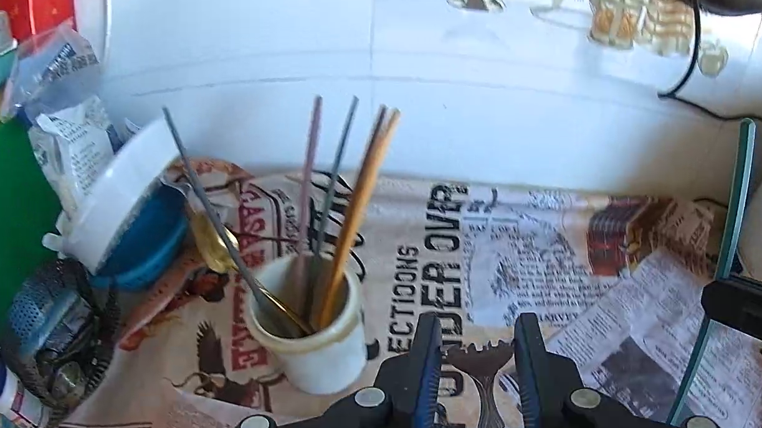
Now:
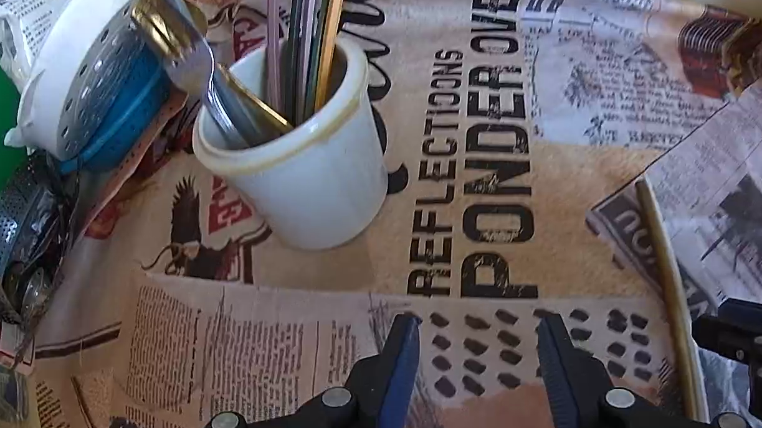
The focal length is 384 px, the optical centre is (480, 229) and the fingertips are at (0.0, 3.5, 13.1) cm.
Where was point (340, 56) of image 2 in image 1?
[344, 285]
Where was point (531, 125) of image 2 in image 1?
[465, 313]
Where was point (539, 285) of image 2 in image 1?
[466, 424]
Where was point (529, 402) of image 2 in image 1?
out of view
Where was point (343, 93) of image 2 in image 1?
[346, 312]
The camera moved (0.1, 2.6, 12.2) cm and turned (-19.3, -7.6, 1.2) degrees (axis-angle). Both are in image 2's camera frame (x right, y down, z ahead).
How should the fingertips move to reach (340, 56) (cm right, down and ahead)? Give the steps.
In image 1: (344, 285)
Lens distortion: too large to triangulate
Depth ~ 16.1 cm
Right of the camera ~ -6.7 cm
Down from the camera ~ -8.3 cm
Offset = (right, down, depth) - fingertips = (-6.7, -8.3, 16.1) - (0.0, 3.5, 13.1) = (-6.7, -11.8, 3.0) cm
Would closing now pinch that exact spot? no
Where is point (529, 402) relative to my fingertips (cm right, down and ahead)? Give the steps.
In image 1: out of view, so can't triangulate
Depth ~ 17.4 cm
Right of the camera ~ 2.4 cm
Down from the camera ~ 8.5 cm
Offset = (right, down, depth) - fingertips = (2.4, 8.5, 17.4) - (0.0, 3.5, 13.1) = (2.4, 5.0, 4.3) cm
Would closing now pinch that exact spot? no
